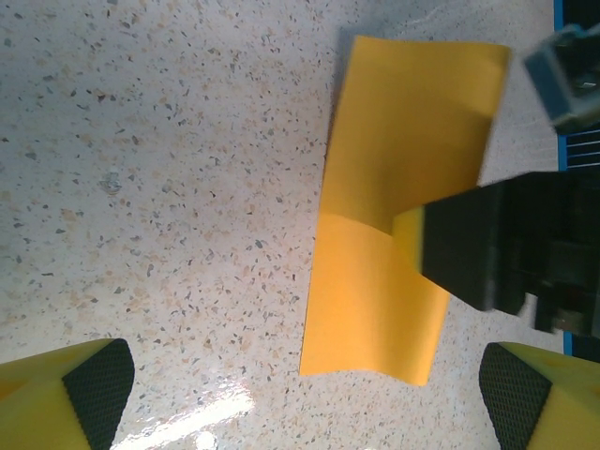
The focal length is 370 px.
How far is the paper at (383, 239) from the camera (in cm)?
22.0
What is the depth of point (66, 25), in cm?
12.9
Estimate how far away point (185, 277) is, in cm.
15.7
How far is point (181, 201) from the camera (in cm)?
15.7
